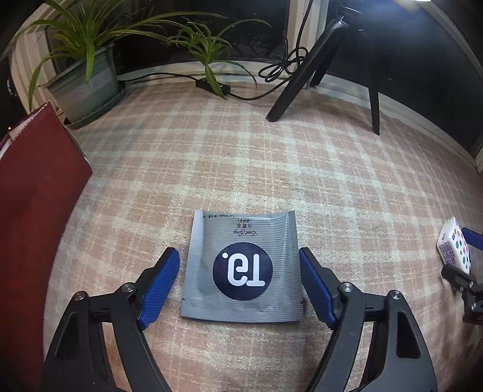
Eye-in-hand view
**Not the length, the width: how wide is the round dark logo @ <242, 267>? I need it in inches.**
1.5

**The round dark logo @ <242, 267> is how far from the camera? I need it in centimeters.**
11.0

